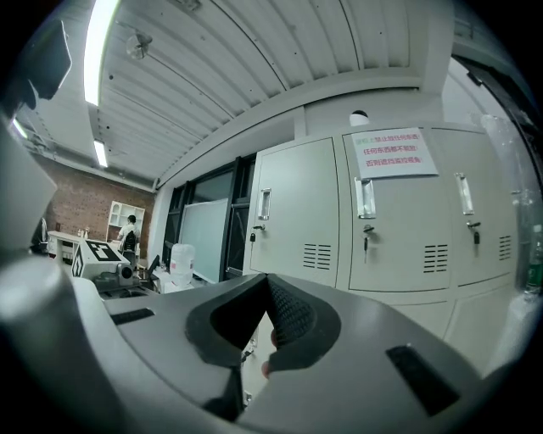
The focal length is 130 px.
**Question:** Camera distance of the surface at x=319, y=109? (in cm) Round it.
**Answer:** 89 centimetres

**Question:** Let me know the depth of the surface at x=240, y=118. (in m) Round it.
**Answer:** 1.31 metres

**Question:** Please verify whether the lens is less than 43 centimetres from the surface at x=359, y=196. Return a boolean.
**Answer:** True

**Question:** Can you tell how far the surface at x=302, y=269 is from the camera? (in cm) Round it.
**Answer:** 31 centimetres

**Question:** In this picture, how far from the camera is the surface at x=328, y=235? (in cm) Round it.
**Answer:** 30 centimetres

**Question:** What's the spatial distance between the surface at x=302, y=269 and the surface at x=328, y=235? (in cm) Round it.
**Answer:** 11 centimetres

